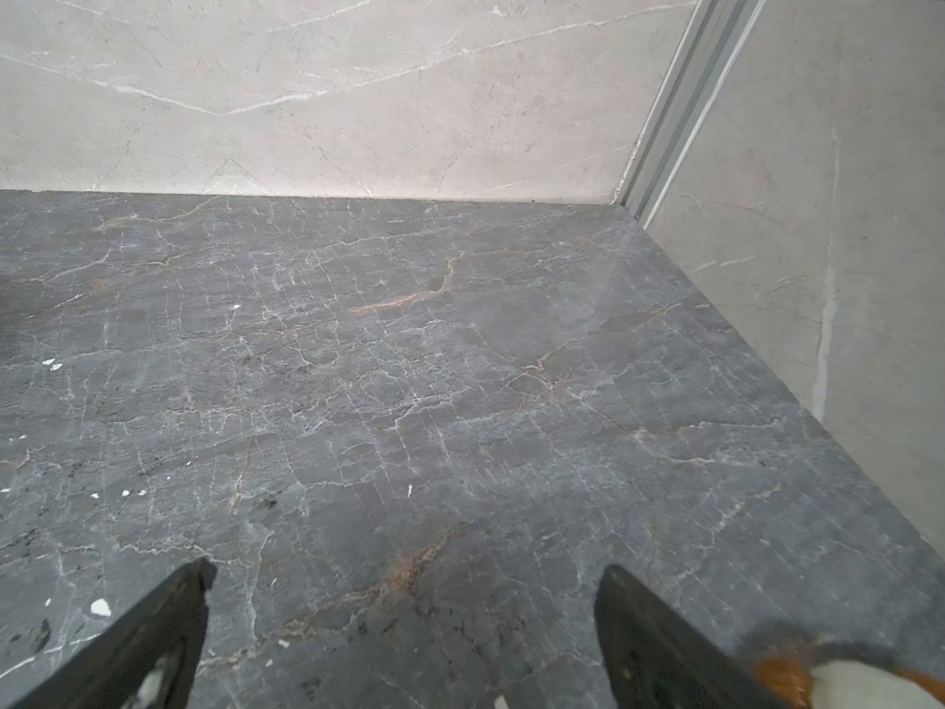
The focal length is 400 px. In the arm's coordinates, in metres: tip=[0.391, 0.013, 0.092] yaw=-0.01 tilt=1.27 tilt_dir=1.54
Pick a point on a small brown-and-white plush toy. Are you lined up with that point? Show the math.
Small brown-and-white plush toy: pixel (843, 683)
Going straight down, the gripper lands at: (400, 664)
Gap right in the image ≈ 0.157 m
Gap up in the image ≈ -0.005 m
Image right, in the arm's axes = (cos(yaw), sin(yaw)) = (cos(-0.01), sin(-0.01)) = (1.000, -0.010)
Image up, in the arm's axes = (-sin(yaw), cos(yaw)) = (0.010, 1.000)
Move = gap right × image right + gap up × image up = 0.157 × (1.000, -0.010) + (-0.005) × (0.010, 1.000) = (0.157, -0.007) m
Target = tip + move = (0.391, 0.013) + (0.157, -0.007) = (0.548, 0.006) m
Length of the move = √(0.157² + (-0.007)²) = 0.157 m
Lined up (within 0.02 m)? 0.157 ≥ 0.02, so no
